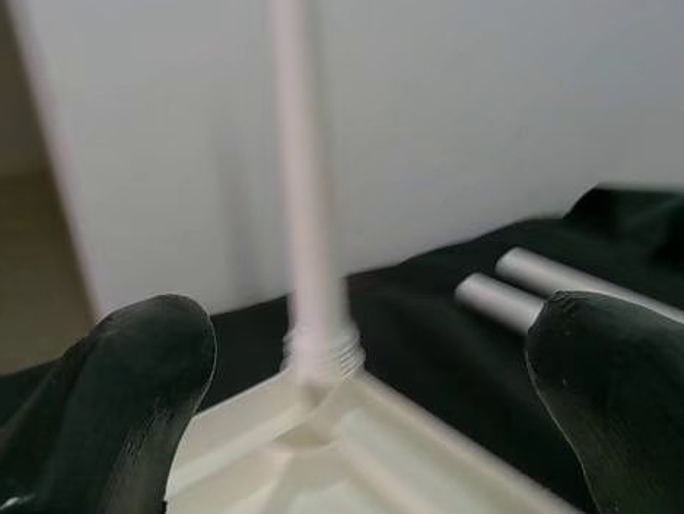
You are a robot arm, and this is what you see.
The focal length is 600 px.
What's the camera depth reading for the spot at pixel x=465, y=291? 23.0 in.
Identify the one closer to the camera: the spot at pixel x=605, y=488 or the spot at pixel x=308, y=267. I'd say the spot at pixel x=605, y=488.
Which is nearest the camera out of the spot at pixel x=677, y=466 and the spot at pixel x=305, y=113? The spot at pixel x=677, y=466, it seems.
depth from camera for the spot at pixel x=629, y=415 Roughly 2.9 in from the viewpoint.
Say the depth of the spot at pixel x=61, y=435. 2.3 in or so.
